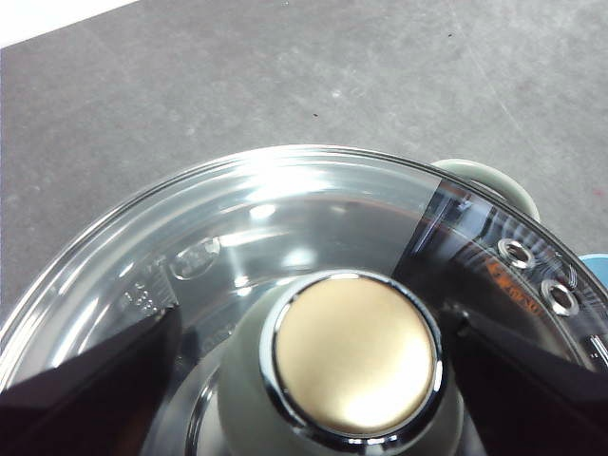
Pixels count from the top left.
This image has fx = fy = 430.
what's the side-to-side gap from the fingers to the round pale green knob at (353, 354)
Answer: Right 1.1 cm
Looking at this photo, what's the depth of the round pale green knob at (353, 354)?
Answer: About 10.6 cm
